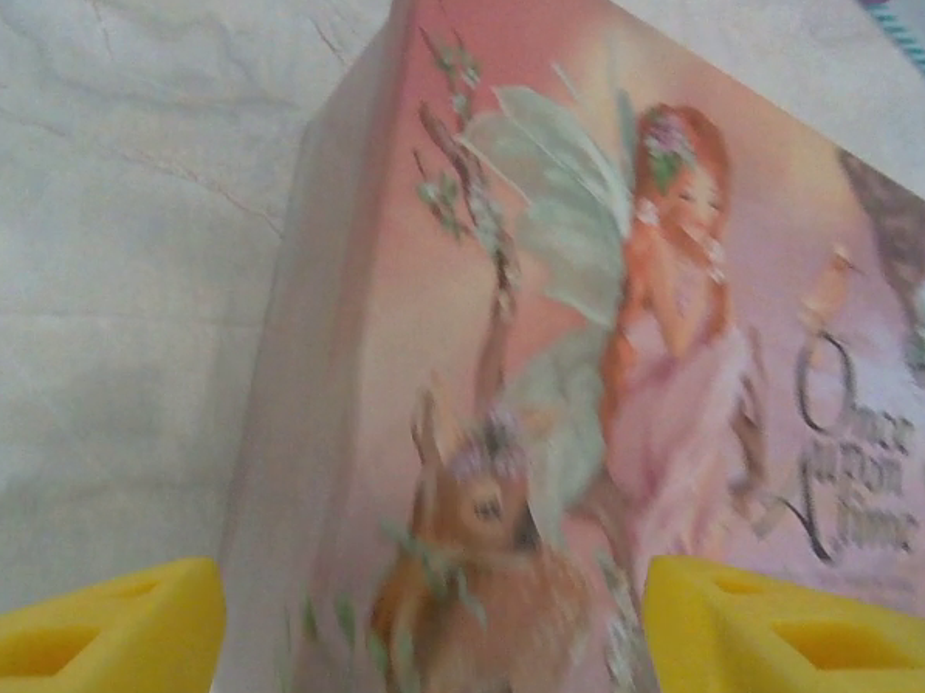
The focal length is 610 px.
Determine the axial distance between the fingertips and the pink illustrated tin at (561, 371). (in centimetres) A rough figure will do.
4 cm
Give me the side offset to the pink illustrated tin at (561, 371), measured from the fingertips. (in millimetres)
right: 25 mm
